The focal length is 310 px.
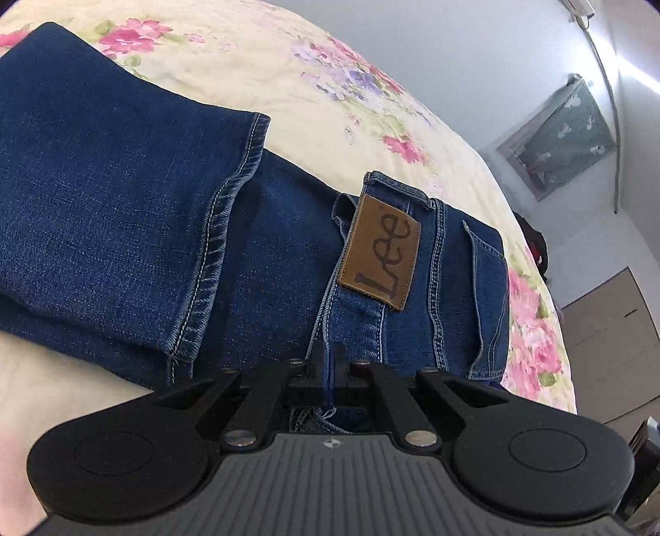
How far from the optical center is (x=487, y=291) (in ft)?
0.813

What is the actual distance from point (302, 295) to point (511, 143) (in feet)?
8.500

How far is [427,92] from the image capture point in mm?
1741

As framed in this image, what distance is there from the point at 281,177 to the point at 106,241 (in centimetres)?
14.5

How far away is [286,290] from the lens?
185mm

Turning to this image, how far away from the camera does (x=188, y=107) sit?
0.184m

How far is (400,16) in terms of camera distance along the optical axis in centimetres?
131.4

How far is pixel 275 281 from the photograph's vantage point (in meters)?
0.184

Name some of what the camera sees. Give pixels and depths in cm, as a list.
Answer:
- jeans [124, 215]: 13.5 cm

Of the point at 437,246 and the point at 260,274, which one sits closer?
the point at 260,274

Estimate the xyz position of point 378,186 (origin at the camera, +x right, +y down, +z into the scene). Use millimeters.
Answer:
(37, -67, 228)

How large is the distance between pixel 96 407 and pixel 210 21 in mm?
552

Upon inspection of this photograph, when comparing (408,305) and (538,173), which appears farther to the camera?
(538,173)

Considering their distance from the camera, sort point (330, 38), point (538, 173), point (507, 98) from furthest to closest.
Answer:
1. point (538, 173)
2. point (507, 98)
3. point (330, 38)

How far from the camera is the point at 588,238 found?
2485mm

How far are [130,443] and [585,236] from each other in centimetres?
382.4

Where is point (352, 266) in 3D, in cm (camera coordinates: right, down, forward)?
(1.4, -0.5, 19.5)

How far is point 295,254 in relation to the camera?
202 millimetres
